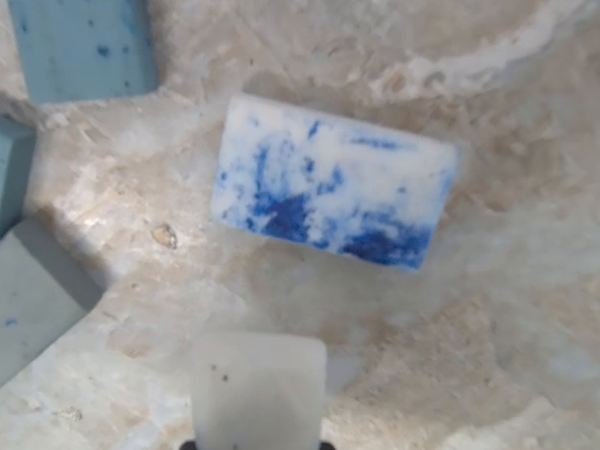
Q1. Report the depth value at the small white eraser located at (260,394). Give it in centimetres.
A1. 8.2 cm.

Q2. i need the depth for point (385,234)
Give it in centimetres.
A2. 9.1 cm.

Q3. What's the as-the-crow-flies distance from the small white eraser located at (260,394) to point (202,175), in centimetres?
A3. 4.5 cm.

Q4. Measure the straight-line distance from point (431,390) to point (371,332). Give it in centimetres.
A4. 2.1 cm.

